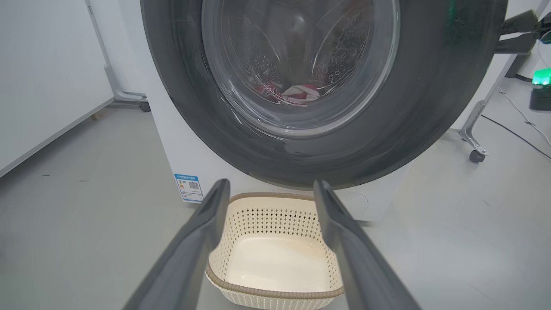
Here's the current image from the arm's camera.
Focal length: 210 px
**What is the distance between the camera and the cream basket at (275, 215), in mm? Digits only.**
544

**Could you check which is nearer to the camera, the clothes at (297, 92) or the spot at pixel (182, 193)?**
clothes at (297, 92)

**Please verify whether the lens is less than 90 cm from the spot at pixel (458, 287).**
Yes.

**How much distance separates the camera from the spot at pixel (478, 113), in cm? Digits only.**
93.6

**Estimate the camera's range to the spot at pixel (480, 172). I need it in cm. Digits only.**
86.5

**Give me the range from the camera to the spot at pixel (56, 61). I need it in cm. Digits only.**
75.9

